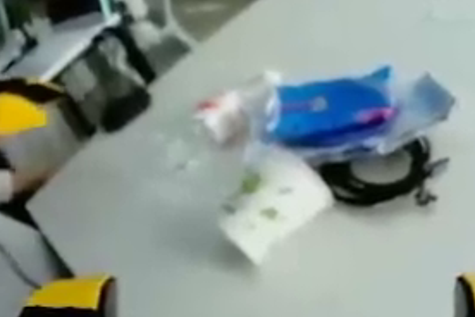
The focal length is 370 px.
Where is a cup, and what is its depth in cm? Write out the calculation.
Position in the image: (271, 202)
Opposite edges: (226, 238), (312, 170)
Apparent span = √((312 - 226)² + (238 - 170)²) = 110 px
Actual span ≈ 8.5 cm
Depth = focal length × actual span / apparent span = 370 × 8.5 / 110 = 28.6 cm
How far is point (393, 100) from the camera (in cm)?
33.8
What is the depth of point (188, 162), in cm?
43.3
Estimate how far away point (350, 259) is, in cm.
26.5
